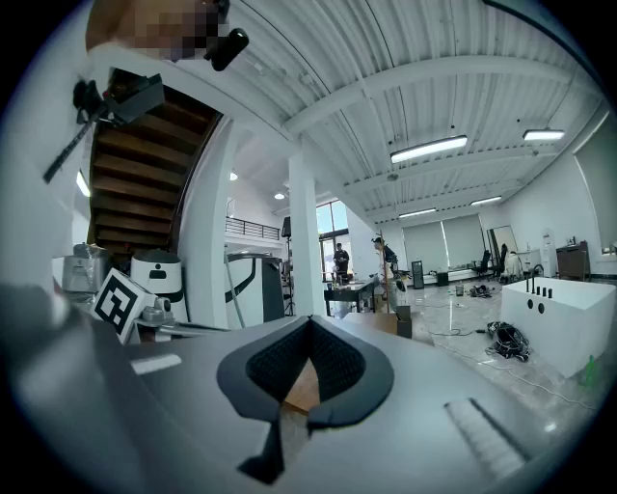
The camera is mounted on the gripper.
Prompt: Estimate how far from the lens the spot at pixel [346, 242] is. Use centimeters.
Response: 645.8 cm, roughly.

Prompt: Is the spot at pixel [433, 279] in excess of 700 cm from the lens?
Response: no

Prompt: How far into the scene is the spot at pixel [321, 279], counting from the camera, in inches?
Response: Approximately 61.0 in.

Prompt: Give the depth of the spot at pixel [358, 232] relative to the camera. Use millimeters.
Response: 6274 mm or so.

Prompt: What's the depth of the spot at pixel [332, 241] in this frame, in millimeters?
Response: 6892 mm from the camera.

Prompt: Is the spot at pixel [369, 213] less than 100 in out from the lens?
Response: no

